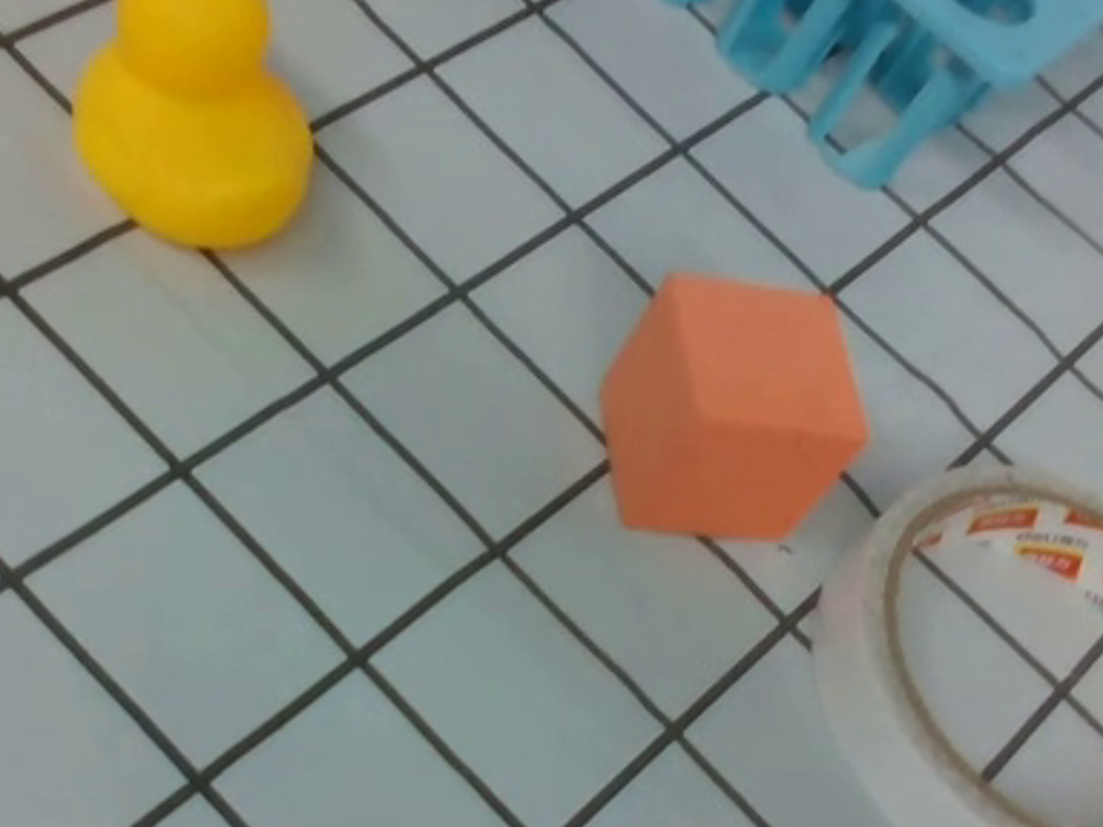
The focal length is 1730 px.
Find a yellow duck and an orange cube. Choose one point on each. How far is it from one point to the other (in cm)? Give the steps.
Yellow duck: at (193, 133), depth ≈ 33.3 cm
Orange cube: at (733, 420), depth ≈ 32.1 cm
Gap in the image plane ≈ 11.6 cm
Depth gap = 33.3 - 32.1 = 1.2 cm
Straight-line distance = sqrt(gap in the image plane^2 + depth gap^2) = sqrt(11.6^2 + 1.2^2) = 11.7 cm
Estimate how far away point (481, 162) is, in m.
0.387
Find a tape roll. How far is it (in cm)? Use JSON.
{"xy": [1029, 518], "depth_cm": 37.3}
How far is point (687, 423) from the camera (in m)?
0.324
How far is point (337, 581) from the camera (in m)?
0.323
